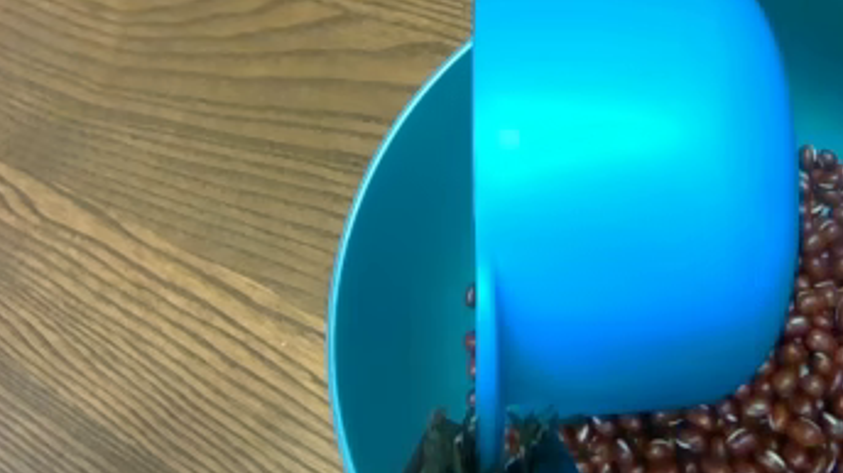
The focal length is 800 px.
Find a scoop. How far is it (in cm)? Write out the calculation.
Pixel: (631, 109)
Edge pixels: (474, 200), (795, 200)
Apparent size = 795 - 474 = 321 px
Actual size ~ 4.5 cm
Depth = focal length * actual size / apparent size = 800 * 4.5 / 321 = 11.2 cm
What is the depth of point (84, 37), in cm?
38.2
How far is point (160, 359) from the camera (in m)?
0.307
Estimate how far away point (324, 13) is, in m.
0.348
